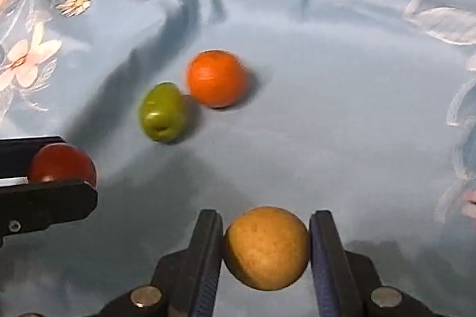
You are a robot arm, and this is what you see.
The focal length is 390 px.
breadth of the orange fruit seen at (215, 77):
1.6 in
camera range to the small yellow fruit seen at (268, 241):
4.1 in
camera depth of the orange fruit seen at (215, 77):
10.2 in
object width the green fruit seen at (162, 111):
1.3 in
